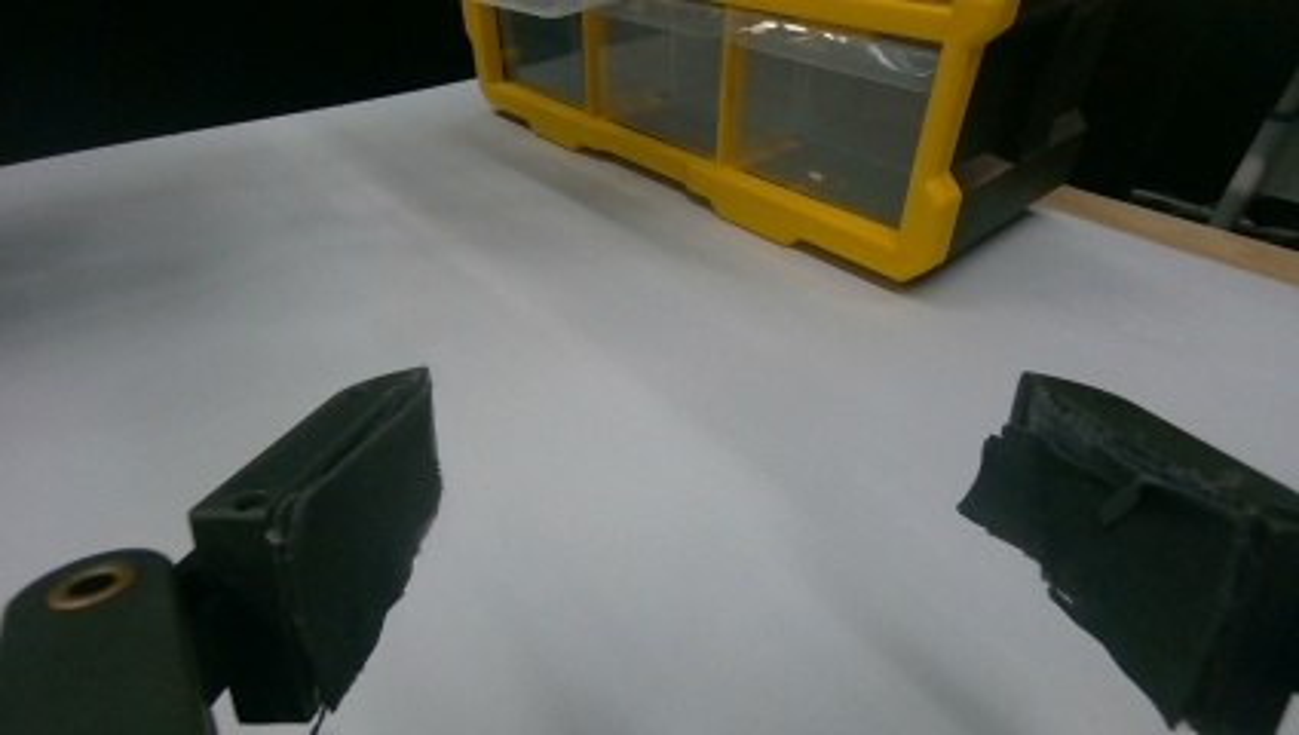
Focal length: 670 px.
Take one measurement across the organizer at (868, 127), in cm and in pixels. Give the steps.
Real span ≈ 31.9 cm
Edges: (556, 140), (1079, 140)
Span in pixels = 1079 - 556 = 523 px
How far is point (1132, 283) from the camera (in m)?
0.319
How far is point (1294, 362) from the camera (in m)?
0.269
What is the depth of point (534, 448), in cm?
23.8
